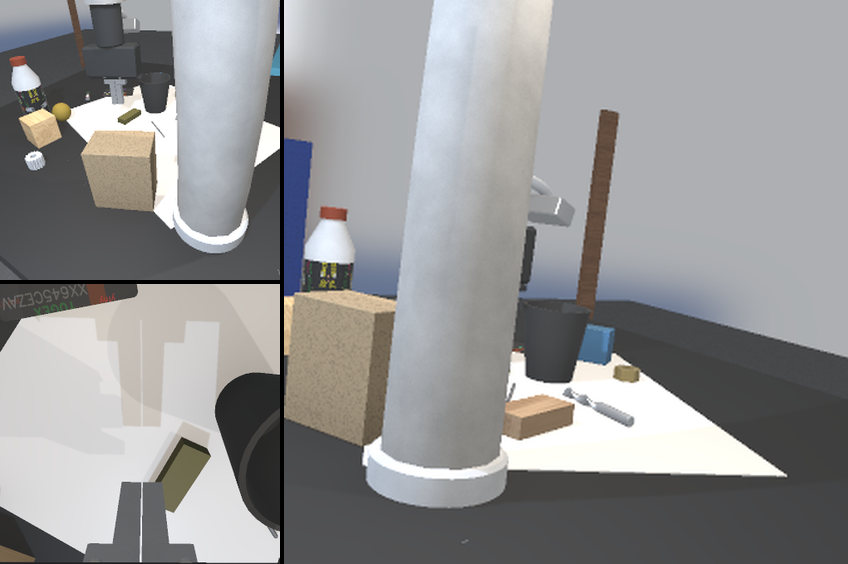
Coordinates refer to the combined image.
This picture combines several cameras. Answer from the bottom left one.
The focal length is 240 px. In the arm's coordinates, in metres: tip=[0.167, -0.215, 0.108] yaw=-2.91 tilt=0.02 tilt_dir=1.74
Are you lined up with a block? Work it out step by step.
Block: at (182, 471)
Spot straight below the gripper: (142, 461)
Error right in the image ≈ 0.030 m
Error up in the image ≈ -0.001 m
Image right, in the arm's axes = (cos(yaw), sin(yaw)) = (cos(-2.91), sin(-2.91)) = (-0.973, -0.230)
Image up, in the arm's axes = (-sin(yaw), cos(yaw)) = (0.230, -0.973)
Move = error right × image right + error up × image up = 0.030 × (-0.973, -0.230) + (-0.001) × (0.230, -0.973) = (-0.029, -0.006) m
New position = tip + move = (0.167, -0.215) + (-0.029, -0.006) = (0.138, -0.221) m
Distance to move = √((-0.029)² + (-0.006)²) = 0.030 m
Lined up (within 0.02 m)? 0.030 ≥ 0.02, so no
